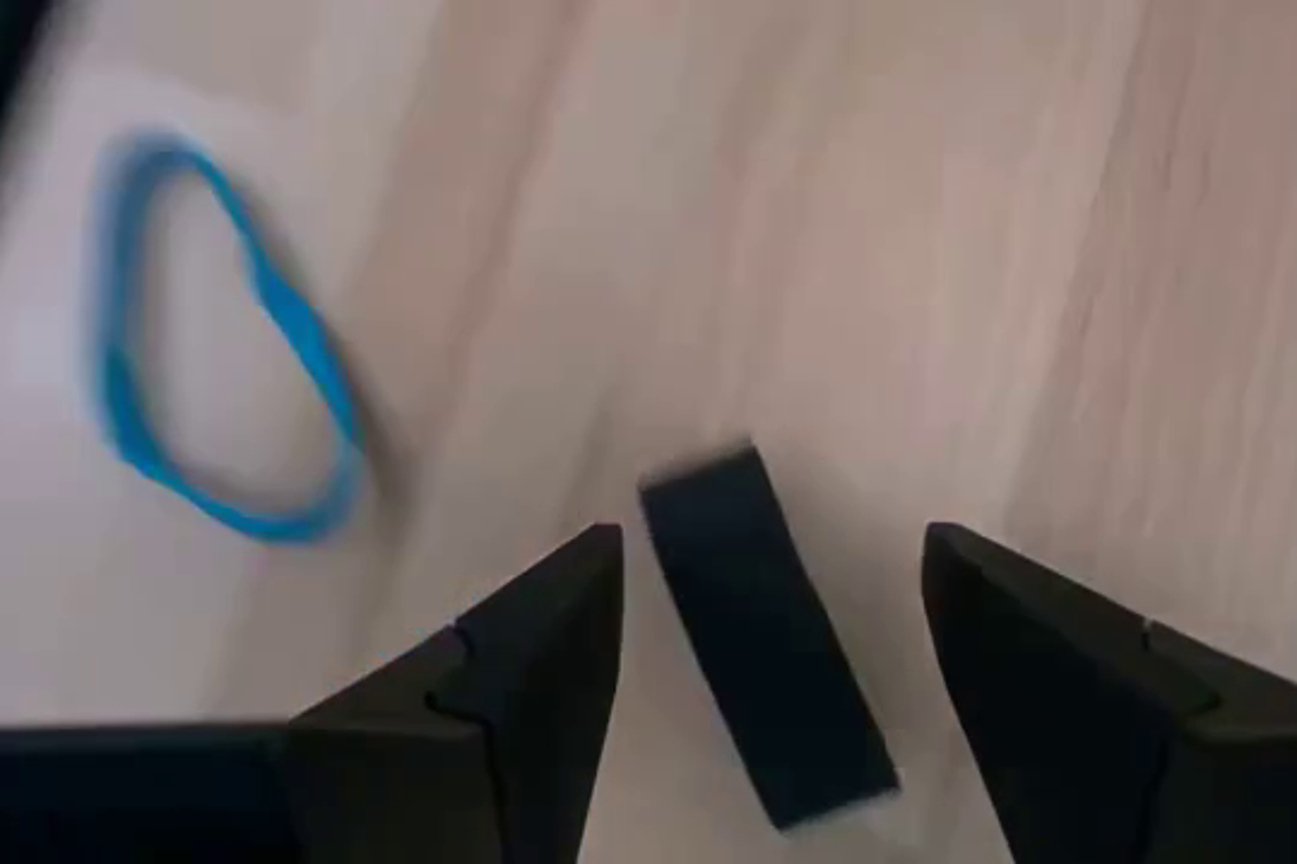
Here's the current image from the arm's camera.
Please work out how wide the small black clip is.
0.020 m or so.

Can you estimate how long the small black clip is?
0.053 m end to end.

